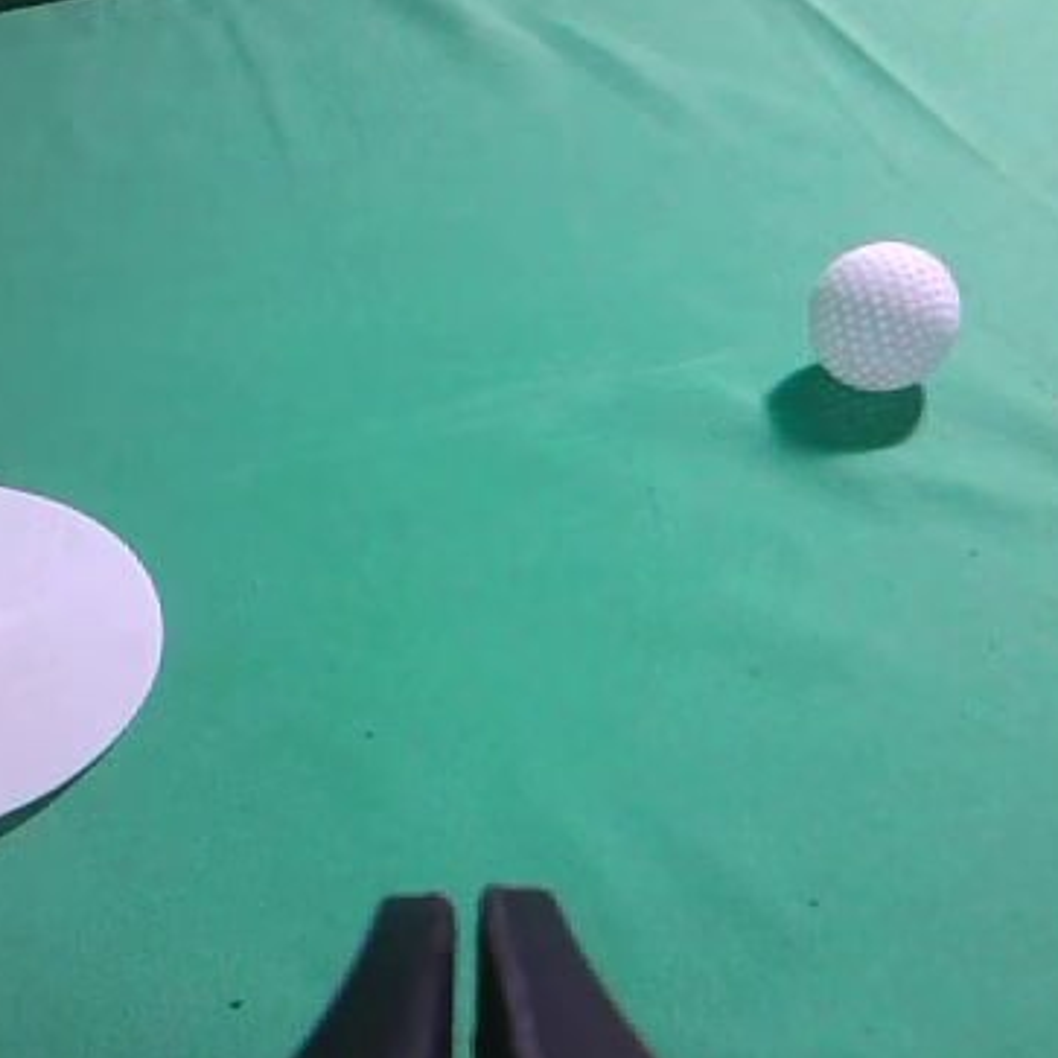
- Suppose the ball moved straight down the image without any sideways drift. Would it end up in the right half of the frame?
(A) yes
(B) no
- A
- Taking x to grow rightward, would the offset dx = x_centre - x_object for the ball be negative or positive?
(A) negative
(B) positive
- A
